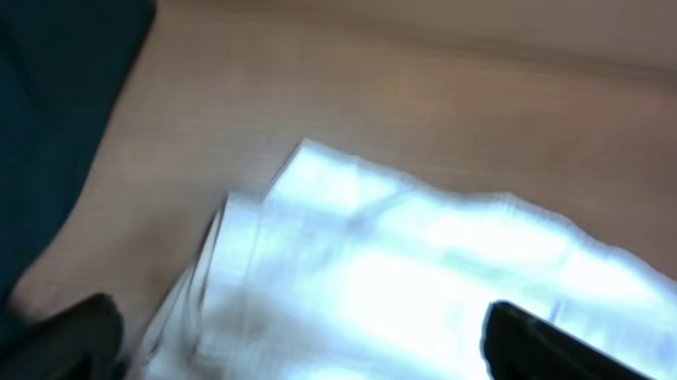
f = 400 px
Q1. fingertips to the black cloth at pixel [24, 47], forward component along the gripper's axis only in inches?
A1. Around 9.1 in to go.

Q2. Give the horizontal offset in the image from the fingertips to the black cloth at pixel [24, 47]. Answer in inches.
A2. Just about 8.1 in left.

